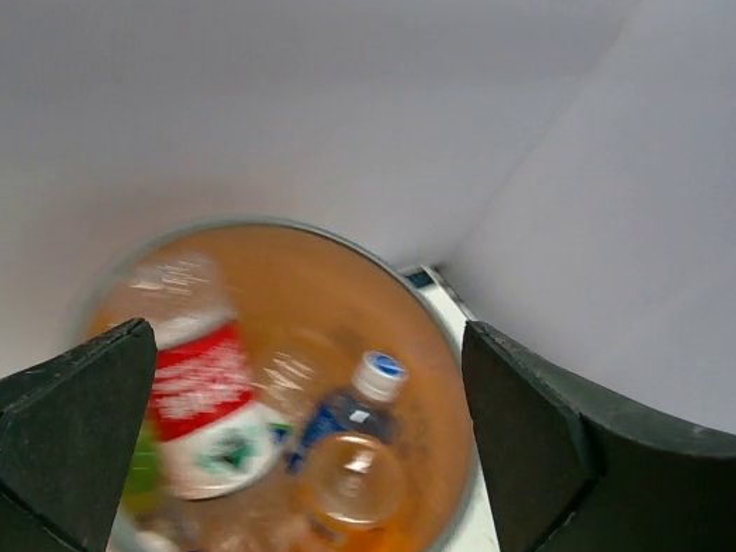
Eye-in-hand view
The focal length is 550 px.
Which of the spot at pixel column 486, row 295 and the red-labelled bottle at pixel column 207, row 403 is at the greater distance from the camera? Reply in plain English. The spot at pixel column 486, row 295 is further away.
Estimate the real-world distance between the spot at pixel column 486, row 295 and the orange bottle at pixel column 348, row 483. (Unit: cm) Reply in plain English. 53.7 centimetres
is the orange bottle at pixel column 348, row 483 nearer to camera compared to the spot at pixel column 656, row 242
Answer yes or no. yes
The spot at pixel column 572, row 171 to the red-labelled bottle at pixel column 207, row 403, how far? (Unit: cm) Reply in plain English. I get 54.8 centimetres.
